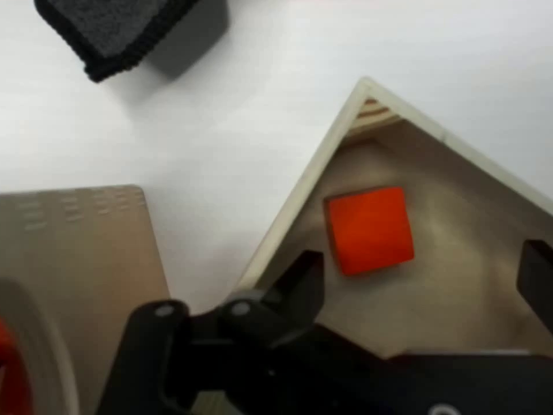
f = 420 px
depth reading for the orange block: 177 mm
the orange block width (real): 35 mm
